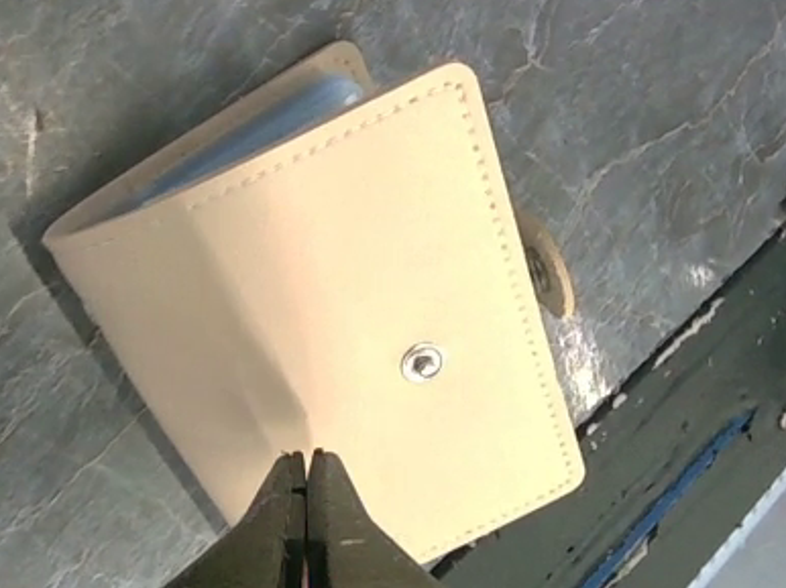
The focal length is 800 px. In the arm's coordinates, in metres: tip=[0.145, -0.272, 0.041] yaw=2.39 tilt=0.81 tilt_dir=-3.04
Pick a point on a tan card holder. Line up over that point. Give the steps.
Tan card holder: at (326, 296)
Spot straight below the gripper: (281, 460)
Offset right in the image ≈ 0.004 m
Offset up in the image ≈ 0.034 m
Image right, in the arm's axes = (cos(yaw), sin(yaw)) = (cos(2.39), sin(2.39)) = (-0.731, 0.683)
Image up, in the arm's axes = (-sin(yaw), cos(yaw)) = (-0.683, -0.731)
Move = offset right × image right + offset up × image up = 0.004 × (-0.731, 0.683) + 0.034 × (-0.683, -0.731) = (-0.026, -0.022) m
Goal = tip + move = (0.145, -0.272) + (-0.026, -0.022) = (0.119, -0.294) m
Length of the move = √((-0.026)² + (-0.022)²) = 0.034 m
Already lined up (within 0.02 m)? 0.034 ≥ 0.02, so no
